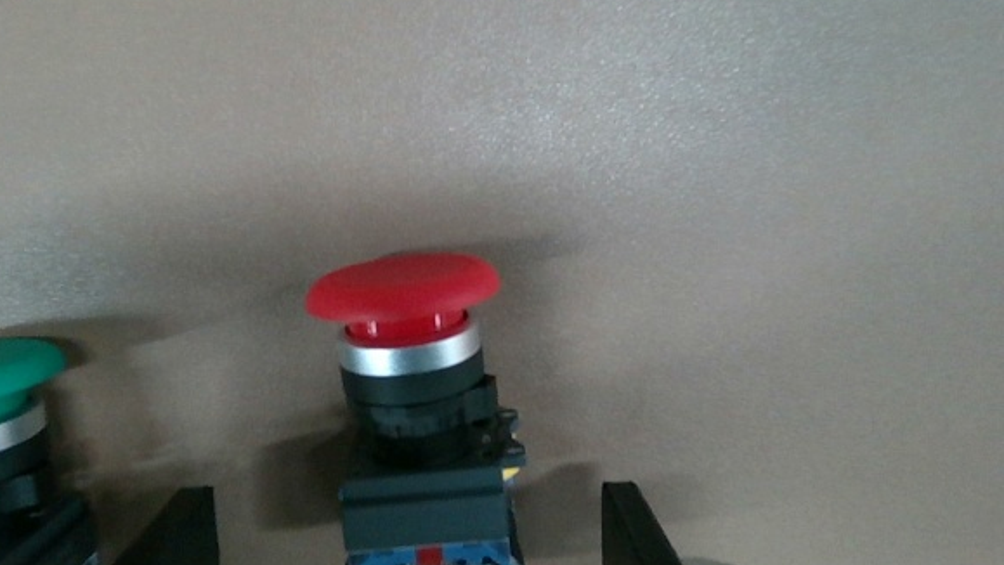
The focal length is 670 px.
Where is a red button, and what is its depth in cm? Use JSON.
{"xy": [401, 298], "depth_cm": 13.2}
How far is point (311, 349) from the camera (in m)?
0.16
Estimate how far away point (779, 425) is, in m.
0.16
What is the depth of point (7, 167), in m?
0.15
